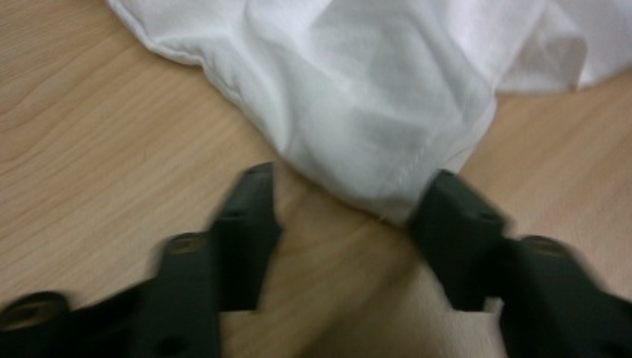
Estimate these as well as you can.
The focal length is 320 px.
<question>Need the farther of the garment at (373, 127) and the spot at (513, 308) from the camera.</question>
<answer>garment at (373, 127)</answer>
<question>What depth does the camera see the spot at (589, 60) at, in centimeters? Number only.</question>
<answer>12.9</answer>
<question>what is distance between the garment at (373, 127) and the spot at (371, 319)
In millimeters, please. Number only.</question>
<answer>61</answer>
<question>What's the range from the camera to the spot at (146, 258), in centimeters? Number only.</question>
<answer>10.7</answer>
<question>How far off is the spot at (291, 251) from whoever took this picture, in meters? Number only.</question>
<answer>0.111</answer>
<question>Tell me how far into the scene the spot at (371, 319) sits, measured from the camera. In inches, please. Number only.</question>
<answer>4.1</answer>
